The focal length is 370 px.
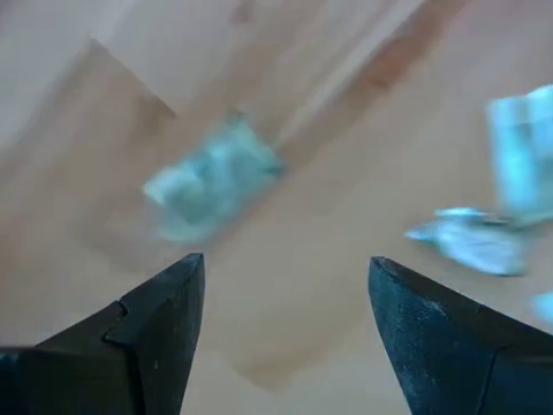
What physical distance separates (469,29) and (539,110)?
0.047 m

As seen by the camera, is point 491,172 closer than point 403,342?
No

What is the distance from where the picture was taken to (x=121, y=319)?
6.6 cm

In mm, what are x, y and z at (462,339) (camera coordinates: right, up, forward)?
(34, -24, 70)

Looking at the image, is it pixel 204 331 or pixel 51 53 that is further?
pixel 204 331

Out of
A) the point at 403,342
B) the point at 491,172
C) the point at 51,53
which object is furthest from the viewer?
the point at 491,172

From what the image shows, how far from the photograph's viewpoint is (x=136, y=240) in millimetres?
169

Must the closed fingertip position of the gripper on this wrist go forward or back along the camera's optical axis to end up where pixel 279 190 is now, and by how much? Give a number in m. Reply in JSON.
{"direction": "forward", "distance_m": 0.059}

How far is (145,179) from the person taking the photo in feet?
0.535

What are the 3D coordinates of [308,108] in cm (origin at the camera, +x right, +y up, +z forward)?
(1.3, 4.2, 16.1)

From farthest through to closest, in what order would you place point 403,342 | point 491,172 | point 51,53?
point 491,172, point 51,53, point 403,342

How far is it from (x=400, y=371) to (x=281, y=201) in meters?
0.093

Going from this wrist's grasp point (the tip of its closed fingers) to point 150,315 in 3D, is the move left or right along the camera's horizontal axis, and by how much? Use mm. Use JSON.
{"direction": "left", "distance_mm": 28}

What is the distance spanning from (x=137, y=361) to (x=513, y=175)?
0.174 metres

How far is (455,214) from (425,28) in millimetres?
82

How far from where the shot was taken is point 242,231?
17.2 centimetres

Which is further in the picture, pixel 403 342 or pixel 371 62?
pixel 371 62

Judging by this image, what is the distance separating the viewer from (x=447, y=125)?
0.167 meters

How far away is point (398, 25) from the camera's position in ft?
0.512

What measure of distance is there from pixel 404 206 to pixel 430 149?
0.091ft

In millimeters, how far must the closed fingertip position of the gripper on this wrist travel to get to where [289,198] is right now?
65

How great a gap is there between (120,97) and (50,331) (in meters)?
0.119

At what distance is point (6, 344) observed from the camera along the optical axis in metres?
0.177

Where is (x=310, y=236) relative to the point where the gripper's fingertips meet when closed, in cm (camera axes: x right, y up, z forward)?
(1.1, 0.6, 6.5)

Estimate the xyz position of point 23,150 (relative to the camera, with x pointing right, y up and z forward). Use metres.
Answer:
(-0.110, 0.025, 0.156)

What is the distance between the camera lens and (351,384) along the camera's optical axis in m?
0.196

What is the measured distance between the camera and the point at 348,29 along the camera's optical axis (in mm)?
155
